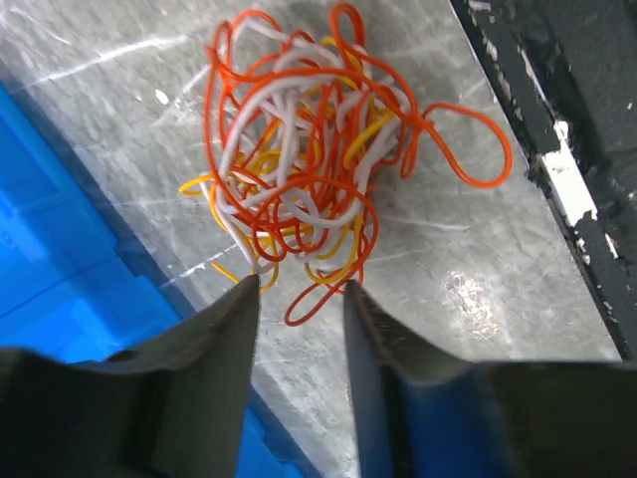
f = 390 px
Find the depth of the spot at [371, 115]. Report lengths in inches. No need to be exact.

About 5 in

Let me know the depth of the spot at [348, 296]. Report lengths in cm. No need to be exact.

About 13 cm

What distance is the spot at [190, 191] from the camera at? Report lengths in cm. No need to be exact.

About 21 cm

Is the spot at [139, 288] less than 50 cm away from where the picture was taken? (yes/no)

Yes

